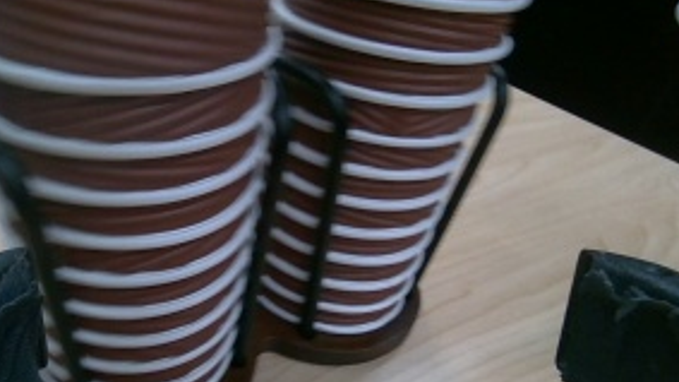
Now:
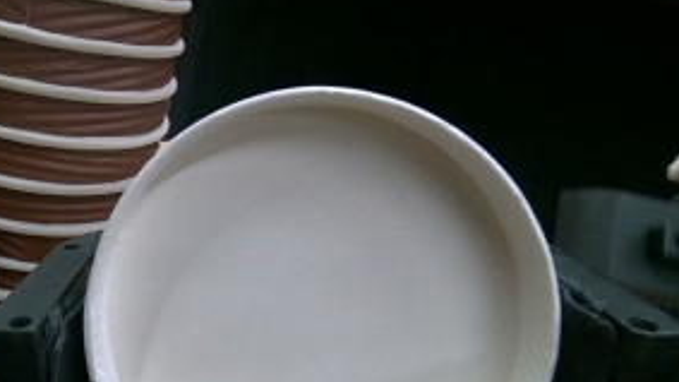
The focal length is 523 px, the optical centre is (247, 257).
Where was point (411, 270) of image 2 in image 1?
out of view
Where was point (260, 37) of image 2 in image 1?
out of view
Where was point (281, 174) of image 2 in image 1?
out of view
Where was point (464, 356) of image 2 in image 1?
out of view
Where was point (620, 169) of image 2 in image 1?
out of view
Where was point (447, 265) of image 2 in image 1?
out of view
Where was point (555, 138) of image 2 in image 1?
out of view
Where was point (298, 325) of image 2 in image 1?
out of view
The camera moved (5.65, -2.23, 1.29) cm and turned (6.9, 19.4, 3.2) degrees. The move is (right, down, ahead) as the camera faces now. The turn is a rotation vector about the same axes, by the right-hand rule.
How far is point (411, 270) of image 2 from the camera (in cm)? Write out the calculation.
Match in image 1: out of view, so can't triangulate
Estimated depth: about 8.9 cm
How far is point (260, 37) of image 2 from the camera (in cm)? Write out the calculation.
Match in image 1: out of view, so can't triangulate
Estimated depth: about 120.6 cm
